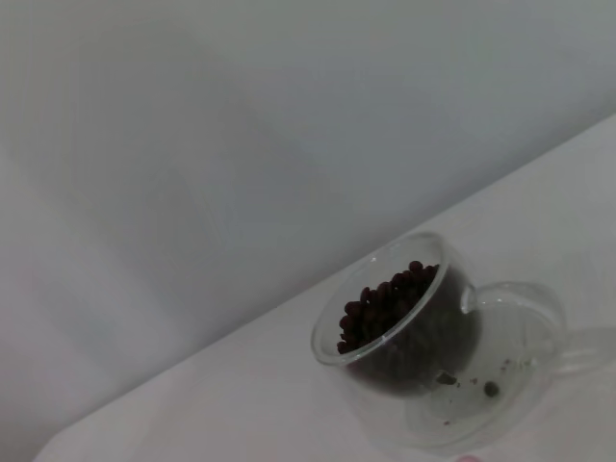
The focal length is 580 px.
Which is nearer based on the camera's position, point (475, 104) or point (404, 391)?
point (404, 391)

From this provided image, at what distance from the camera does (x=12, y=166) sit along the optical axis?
23.70 inches

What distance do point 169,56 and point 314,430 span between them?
1.090ft

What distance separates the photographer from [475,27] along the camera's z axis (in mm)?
449

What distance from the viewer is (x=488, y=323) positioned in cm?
30.4

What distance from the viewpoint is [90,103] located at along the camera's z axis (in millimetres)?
546

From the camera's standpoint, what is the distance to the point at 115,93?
53.6 centimetres

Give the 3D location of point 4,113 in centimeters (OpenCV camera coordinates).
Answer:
(-29.9, -11.5, 56.6)

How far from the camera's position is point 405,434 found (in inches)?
12.52

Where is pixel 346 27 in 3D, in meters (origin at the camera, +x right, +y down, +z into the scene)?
(0.026, -0.164, 0.468)

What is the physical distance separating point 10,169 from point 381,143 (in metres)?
0.383

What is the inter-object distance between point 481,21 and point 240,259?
1.084 ft

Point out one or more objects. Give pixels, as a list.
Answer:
- glass [399, 322]

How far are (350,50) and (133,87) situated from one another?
0.659ft

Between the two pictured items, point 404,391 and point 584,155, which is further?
point 584,155

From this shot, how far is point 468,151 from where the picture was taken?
19.87 inches

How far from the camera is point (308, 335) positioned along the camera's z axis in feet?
1.690

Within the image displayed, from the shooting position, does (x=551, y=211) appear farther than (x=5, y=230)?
No
